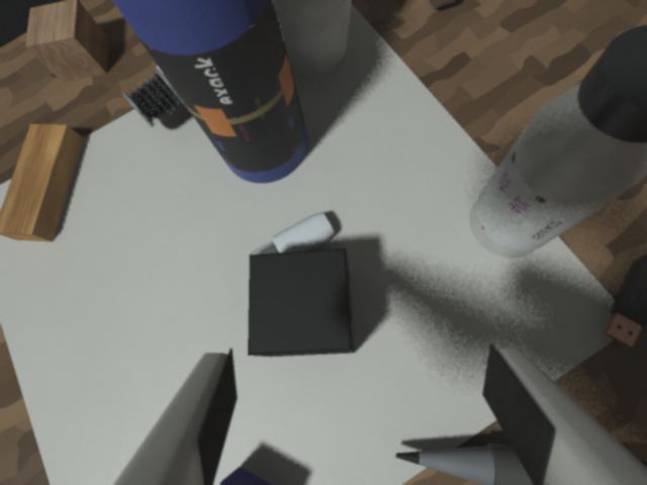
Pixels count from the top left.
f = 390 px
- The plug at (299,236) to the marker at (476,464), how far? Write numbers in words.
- Fourteen centimetres
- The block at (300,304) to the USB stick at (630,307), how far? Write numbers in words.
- Sixteen centimetres
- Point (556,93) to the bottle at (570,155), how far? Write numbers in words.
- Fourteen centimetres
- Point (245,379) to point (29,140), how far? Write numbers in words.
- Twenty-one centimetres
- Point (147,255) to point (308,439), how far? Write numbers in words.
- Fourteen centimetres
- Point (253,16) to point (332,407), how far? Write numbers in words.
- Eighteen centimetres
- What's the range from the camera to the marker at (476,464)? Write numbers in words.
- Seventeen centimetres
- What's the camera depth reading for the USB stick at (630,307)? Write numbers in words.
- Nineteen centimetres
